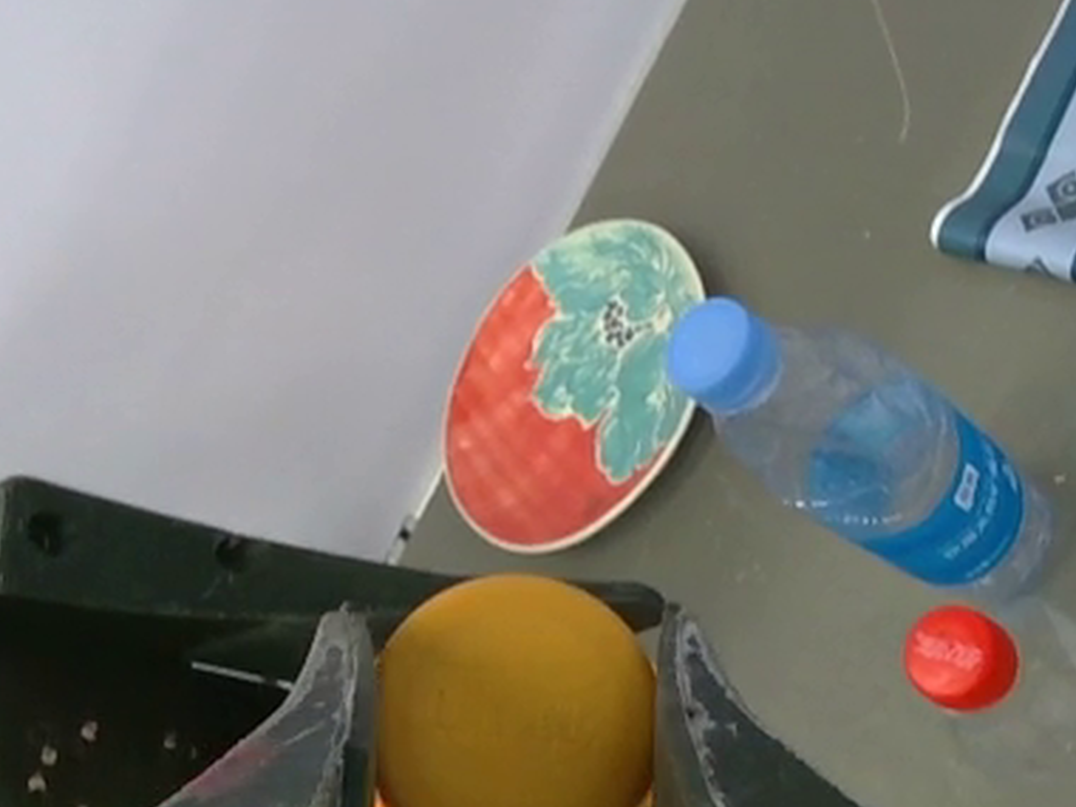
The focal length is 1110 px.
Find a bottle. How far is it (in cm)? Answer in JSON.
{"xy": [845, 434], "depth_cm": 36.6}
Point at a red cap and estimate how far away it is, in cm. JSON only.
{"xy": [958, 652], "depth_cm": 32.1}
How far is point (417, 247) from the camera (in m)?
0.793
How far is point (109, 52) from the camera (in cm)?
63.8
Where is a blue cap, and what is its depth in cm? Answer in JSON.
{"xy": [720, 349], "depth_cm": 34.0}
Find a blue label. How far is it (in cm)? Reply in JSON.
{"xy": [966, 533], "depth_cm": 41.8}
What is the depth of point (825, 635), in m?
0.536
